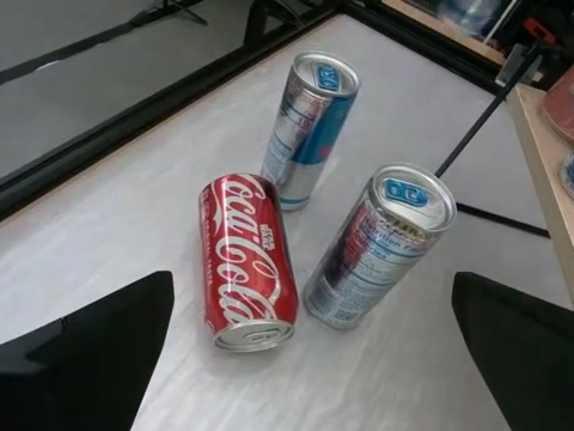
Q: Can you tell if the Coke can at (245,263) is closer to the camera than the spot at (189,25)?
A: Yep
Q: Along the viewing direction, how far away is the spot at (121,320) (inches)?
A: 3.0
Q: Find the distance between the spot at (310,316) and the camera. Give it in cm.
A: 31.2
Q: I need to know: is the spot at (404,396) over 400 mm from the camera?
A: Nope
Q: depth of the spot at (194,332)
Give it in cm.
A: 28.0
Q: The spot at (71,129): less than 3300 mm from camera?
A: Yep
